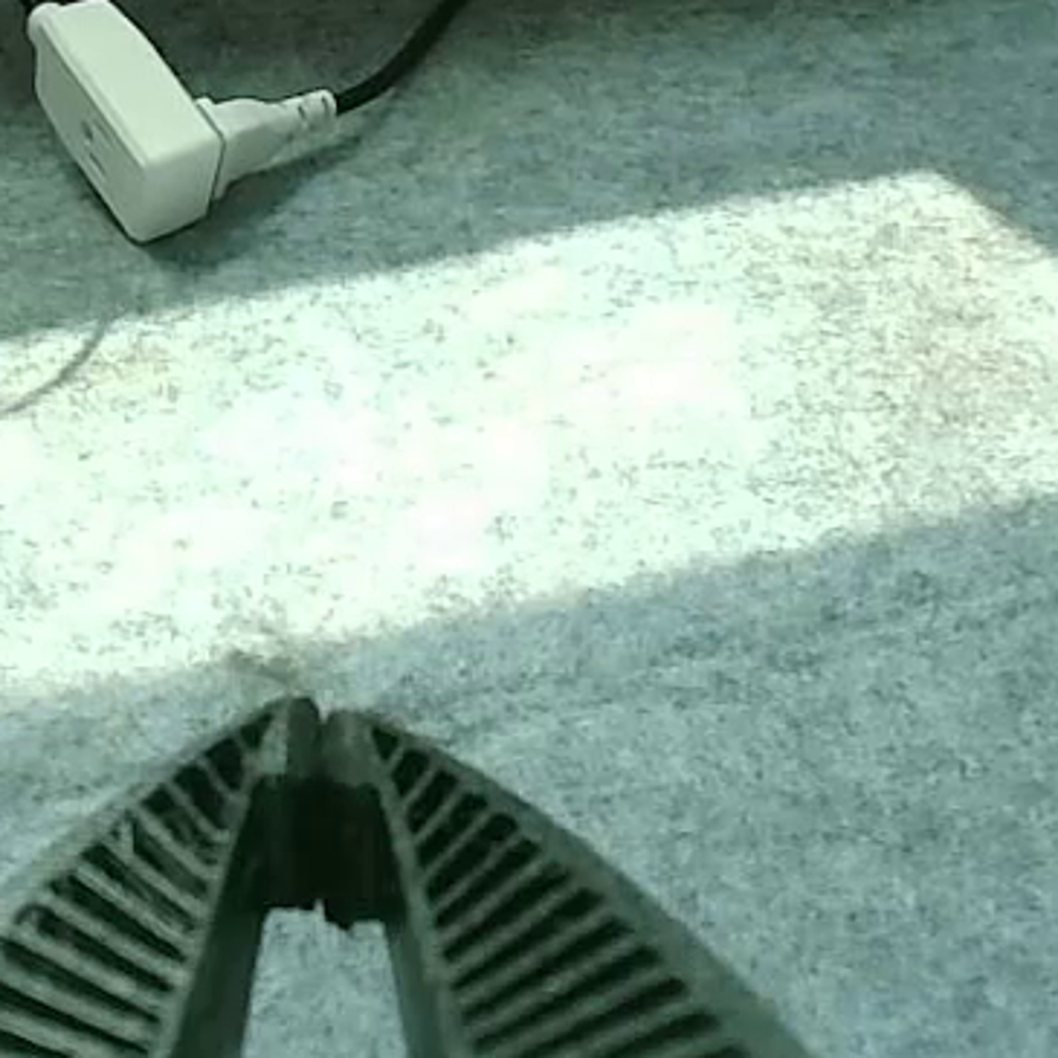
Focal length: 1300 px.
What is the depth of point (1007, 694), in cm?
22.1
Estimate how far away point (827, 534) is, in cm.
24.4
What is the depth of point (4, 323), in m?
0.28
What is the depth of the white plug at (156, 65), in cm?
28.8
